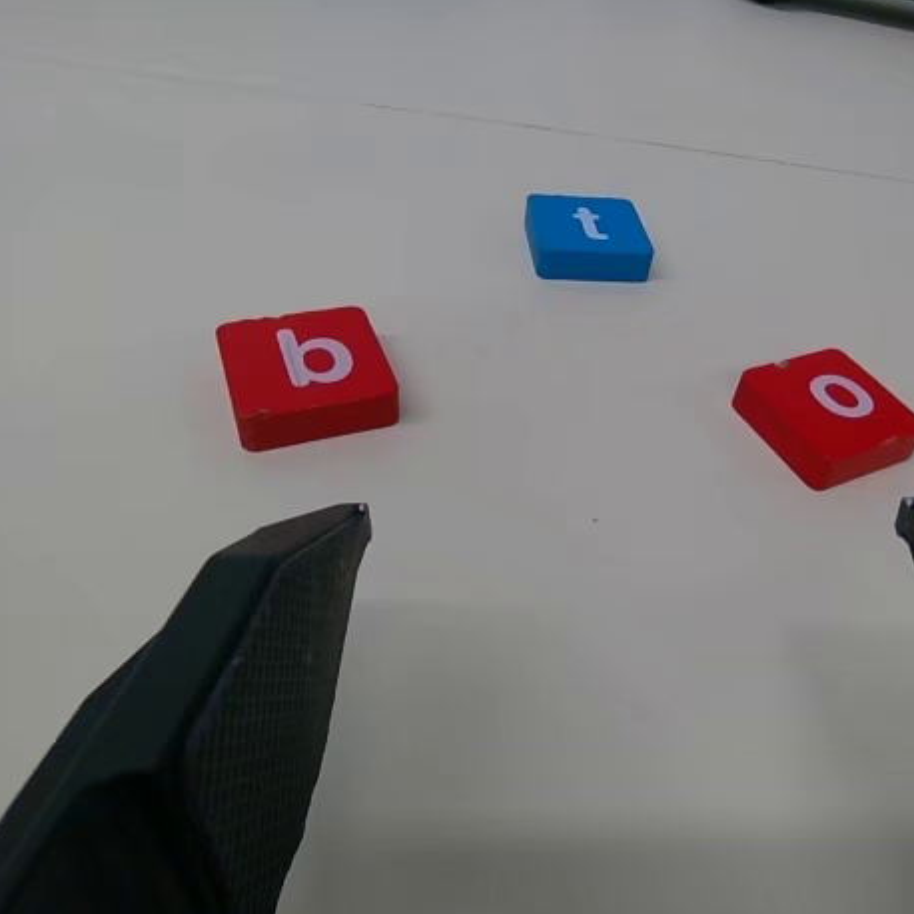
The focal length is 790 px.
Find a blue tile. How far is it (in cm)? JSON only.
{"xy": [591, 240], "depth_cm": 21.6}
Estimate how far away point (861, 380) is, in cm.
18.6
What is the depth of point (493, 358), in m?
0.190
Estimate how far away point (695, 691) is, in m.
0.129
